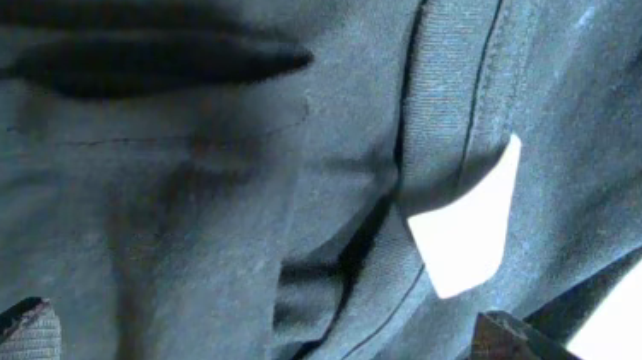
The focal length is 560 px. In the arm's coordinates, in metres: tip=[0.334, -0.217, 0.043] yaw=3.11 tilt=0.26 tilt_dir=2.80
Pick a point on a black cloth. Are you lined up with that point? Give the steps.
Black cloth: pixel (127, 55)
Spot straight below the gripper: (228, 211)
Gap right in the image ≈ -0.018 m
Gap up in the image ≈ 0.032 m
Image right, in the arm's axes = (cos(yaw), sin(yaw)) = (cos(3.11), sin(3.11)) = (-1.000, 0.032)
Image up, in the arm's axes = (-sin(yaw), cos(yaw)) = (-0.032, -1.000)
Move = gap right * image right + gap up * image up = -0.018 * (-1.000, 0.032) + 0.032 * (-0.032, -1.000) = (0.017, -0.033) m
Goal = tip + move = (0.334, -0.217) + (0.017, -0.033) = (0.351, -0.250) m
Length of the move = sqrt(0.017^2 + (-0.033)^2) = 0.037 m
Lined up (within 0.02 m)? 0.037 >= 0.02, so no
